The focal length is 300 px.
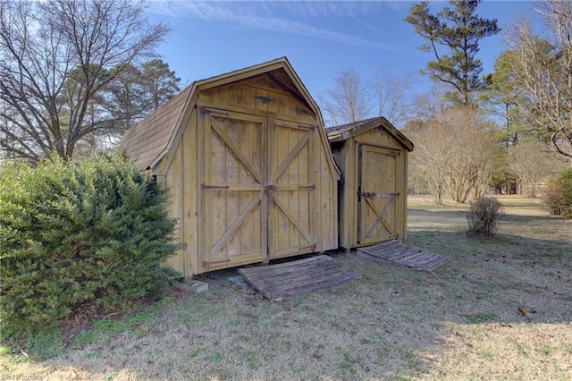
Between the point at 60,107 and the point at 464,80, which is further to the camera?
the point at 464,80

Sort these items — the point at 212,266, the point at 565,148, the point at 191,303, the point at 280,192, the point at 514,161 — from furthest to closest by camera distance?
the point at 514,161 → the point at 565,148 → the point at 280,192 → the point at 212,266 → the point at 191,303

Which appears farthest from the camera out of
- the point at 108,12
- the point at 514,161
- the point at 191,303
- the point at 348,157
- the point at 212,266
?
the point at 514,161

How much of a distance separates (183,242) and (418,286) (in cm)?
348

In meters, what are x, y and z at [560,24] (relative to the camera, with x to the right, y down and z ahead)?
(11.54, -6.96, 12.45)

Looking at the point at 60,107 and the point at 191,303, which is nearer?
the point at 191,303

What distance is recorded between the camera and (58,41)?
13.1 metres

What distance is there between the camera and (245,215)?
15.3 feet

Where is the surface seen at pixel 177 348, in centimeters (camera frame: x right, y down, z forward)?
(-97, 141, 265)

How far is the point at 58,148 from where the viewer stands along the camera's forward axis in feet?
45.6

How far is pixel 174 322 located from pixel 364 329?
6.51ft

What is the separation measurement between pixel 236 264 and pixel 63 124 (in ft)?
50.7

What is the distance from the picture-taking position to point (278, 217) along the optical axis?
16.7 feet

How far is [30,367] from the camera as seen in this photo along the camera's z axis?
7.83ft

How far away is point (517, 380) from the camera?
2287 millimetres

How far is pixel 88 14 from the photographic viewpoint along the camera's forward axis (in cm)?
1310

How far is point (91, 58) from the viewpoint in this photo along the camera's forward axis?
13.9 m

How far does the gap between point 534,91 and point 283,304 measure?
1591cm

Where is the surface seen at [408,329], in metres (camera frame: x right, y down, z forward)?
(1.29, 1.45, 3.10)

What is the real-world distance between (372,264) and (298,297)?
2263 mm

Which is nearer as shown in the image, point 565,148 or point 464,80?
point 565,148

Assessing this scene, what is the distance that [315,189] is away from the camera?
5.61m

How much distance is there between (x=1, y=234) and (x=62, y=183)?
642mm
